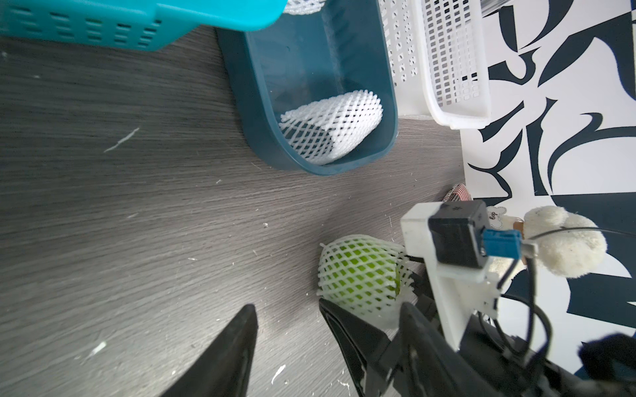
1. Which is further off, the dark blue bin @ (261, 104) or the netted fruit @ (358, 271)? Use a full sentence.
In this photo, of the dark blue bin @ (261, 104) and the netted fruit @ (358, 271), the more distant one is the netted fruit.
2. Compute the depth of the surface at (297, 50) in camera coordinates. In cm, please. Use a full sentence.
Relative to the camera, the surface at (297, 50) sits at a depth of 23.0 centimetres.
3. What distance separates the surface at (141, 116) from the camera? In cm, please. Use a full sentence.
The surface at (141, 116) sits 14.7 centimetres from the camera.
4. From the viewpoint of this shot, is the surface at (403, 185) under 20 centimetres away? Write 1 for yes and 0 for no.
0
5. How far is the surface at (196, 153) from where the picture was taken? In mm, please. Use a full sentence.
The surface at (196, 153) has a depth from the camera of 168 millimetres.
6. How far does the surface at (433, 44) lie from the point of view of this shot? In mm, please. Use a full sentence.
Looking through the camera, the surface at (433, 44) is about 412 millimetres away.
